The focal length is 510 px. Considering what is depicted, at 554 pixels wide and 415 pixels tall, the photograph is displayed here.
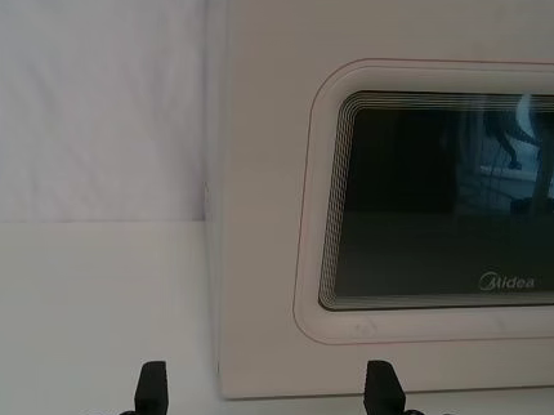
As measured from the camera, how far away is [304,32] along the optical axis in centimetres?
22.1

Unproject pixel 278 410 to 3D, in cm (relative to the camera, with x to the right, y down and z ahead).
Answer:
(0.1, 12.7, 32.2)

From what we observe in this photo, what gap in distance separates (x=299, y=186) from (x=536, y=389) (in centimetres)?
23.0

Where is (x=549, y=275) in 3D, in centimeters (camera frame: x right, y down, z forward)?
(16.0, 4.0, 31.2)

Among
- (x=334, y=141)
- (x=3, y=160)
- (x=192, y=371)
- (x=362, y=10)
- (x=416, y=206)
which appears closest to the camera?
(x=362, y=10)

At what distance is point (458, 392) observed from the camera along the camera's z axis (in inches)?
13.32

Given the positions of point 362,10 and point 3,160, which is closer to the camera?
point 362,10

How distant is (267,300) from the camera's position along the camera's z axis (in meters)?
0.274

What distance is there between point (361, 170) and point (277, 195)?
4.4 cm

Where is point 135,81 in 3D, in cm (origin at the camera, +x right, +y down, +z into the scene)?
(-14.2, -12.7, 50.5)

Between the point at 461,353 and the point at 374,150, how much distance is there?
14.8cm

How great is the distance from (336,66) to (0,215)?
0.446m

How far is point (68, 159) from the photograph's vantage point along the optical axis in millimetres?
522

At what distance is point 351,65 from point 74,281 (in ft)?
1.071

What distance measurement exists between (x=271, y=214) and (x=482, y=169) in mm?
114

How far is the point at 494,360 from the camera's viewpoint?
0.326m

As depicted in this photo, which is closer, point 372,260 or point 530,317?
point 372,260

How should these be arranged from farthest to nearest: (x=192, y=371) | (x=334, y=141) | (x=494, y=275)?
(x=192, y=371) → (x=494, y=275) → (x=334, y=141)

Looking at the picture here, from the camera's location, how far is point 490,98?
10.02 inches

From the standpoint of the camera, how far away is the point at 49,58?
47.8 centimetres

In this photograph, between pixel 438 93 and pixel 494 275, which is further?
pixel 494 275

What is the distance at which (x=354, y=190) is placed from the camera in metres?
0.261

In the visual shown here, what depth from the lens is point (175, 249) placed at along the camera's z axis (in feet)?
1.678
